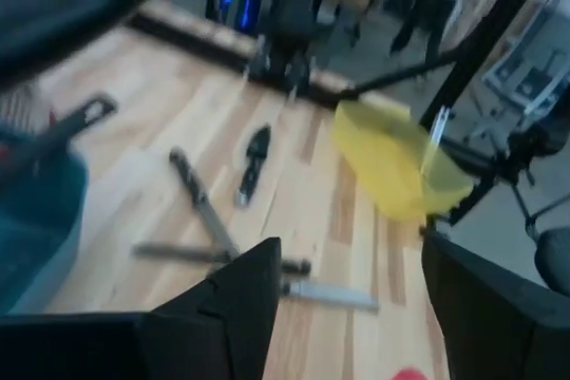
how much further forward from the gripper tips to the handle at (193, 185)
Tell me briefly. About 14.0in.
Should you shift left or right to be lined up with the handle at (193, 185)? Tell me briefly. Looks like left.
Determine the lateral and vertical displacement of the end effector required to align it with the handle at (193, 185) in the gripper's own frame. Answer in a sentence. It's 7.8in to the left and 3.8in down in the gripper's frame.
